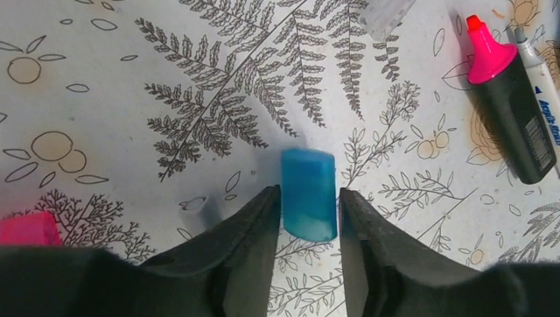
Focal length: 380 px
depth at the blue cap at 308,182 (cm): 14.2
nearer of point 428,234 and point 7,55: point 7,55
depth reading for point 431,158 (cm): 17.6
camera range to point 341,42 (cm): 14.8
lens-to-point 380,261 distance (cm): 7.5
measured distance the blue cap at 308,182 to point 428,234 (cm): 8.4
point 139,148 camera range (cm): 13.5
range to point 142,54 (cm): 12.8
